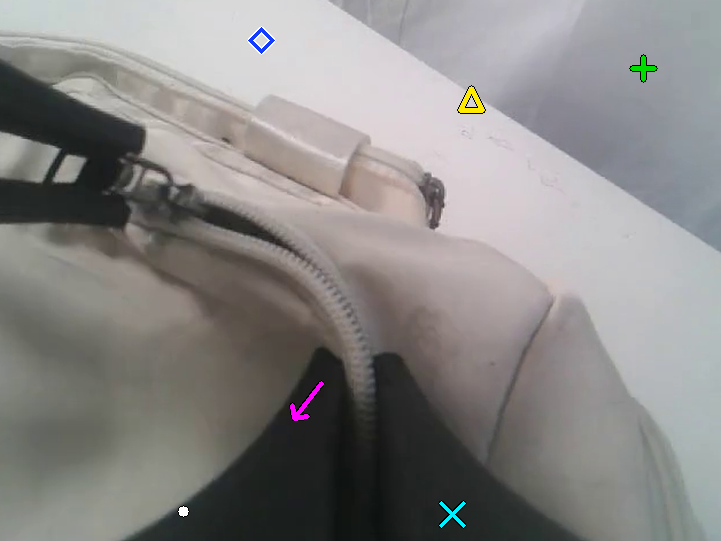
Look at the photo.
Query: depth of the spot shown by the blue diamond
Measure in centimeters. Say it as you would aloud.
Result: Forty-six centimetres.
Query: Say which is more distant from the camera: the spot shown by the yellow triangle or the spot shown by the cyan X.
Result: The spot shown by the yellow triangle.
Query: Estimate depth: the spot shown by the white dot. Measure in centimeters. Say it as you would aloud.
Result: Six centimetres.
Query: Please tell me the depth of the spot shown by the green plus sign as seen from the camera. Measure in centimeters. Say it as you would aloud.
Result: Forty-one centimetres.
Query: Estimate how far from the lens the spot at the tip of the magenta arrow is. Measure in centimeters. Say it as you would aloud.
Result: Nine centimetres.
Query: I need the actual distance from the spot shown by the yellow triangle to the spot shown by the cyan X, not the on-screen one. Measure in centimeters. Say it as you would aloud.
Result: Forty-two centimetres.
